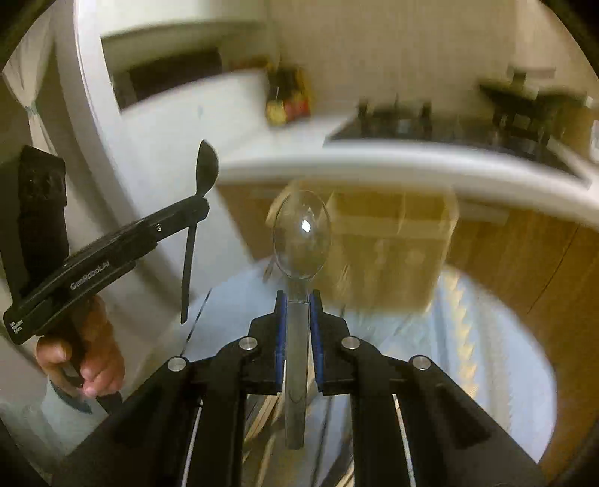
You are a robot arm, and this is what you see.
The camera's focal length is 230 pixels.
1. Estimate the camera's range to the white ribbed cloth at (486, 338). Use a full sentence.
From the viewpoint of this photo, the white ribbed cloth at (486, 338) is 19.7 cm away.
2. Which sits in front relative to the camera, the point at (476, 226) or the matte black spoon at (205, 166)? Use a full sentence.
Between the point at (476, 226) and the matte black spoon at (205, 166), the one more in the foreground is the matte black spoon at (205, 166).
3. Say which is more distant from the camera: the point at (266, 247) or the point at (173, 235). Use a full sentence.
Of the point at (266, 247) and the point at (173, 235), the one with the larger depth is the point at (266, 247).
